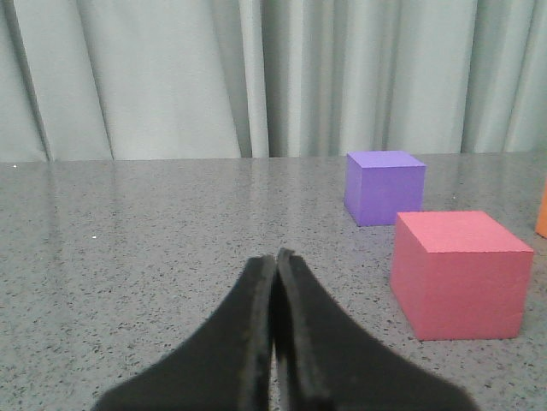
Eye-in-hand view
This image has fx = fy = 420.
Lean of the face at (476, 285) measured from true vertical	0°
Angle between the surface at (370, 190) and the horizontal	90°
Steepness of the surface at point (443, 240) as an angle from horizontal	1°
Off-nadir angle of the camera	69°
